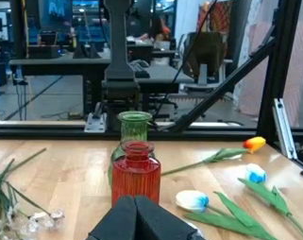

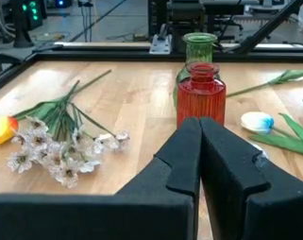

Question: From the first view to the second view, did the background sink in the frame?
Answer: no

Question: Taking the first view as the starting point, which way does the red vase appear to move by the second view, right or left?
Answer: right

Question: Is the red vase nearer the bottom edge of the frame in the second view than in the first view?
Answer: no

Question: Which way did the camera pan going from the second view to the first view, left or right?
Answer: right

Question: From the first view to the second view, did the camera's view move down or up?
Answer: down

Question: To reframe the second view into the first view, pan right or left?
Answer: right

